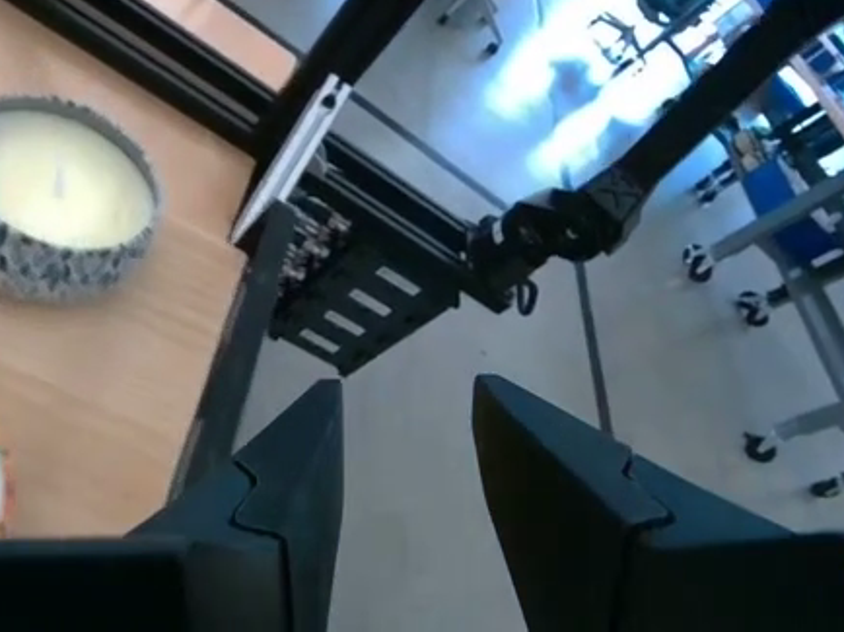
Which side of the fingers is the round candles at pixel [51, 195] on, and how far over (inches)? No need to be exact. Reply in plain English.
Lining my fingers up with the round candles at pixel [51, 195] takes a sideways move of 4 inches left.
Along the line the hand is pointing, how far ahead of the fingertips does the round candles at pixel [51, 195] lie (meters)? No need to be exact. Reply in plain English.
Depth-wise, along the approach, the round candles at pixel [51, 195] lies in front of the fingers by 0.09 meters.
